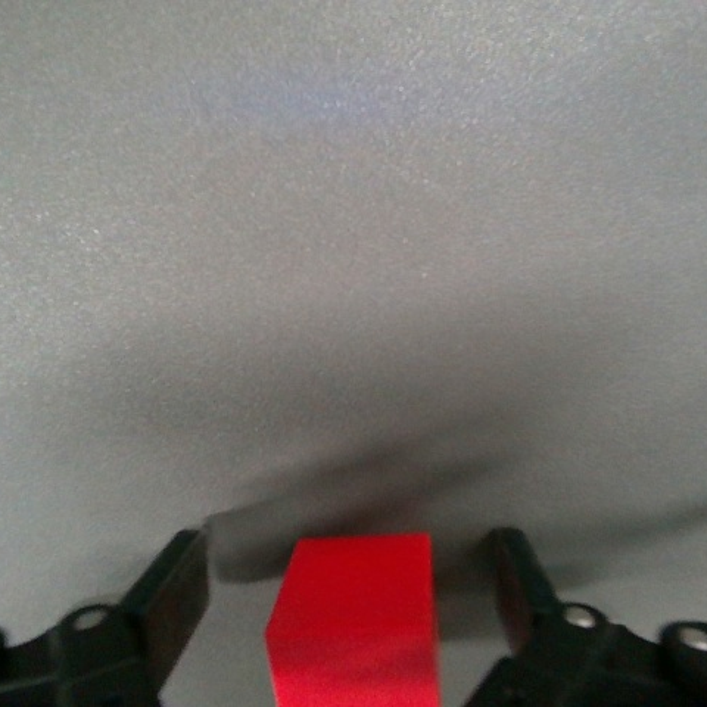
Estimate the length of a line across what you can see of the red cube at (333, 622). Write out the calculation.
True size ≈ 3.3 cm
Opposite edges: (268, 624), (434, 620)
Size in the image = sqrt((434 - 268)^2 + (624 - 620)^2) = 166 px
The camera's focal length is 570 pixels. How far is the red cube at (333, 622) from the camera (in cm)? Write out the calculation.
Depth = focal length * true size / size in the image = 570 * 3.3 / 166 = 11.3 cm
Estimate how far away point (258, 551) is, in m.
0.149
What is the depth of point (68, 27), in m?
0.122
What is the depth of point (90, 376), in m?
0.141
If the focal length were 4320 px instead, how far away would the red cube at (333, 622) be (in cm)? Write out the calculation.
Depth = focal length * true size / size in the image = 4320 * 3.3 / 166 = 85.9 cm
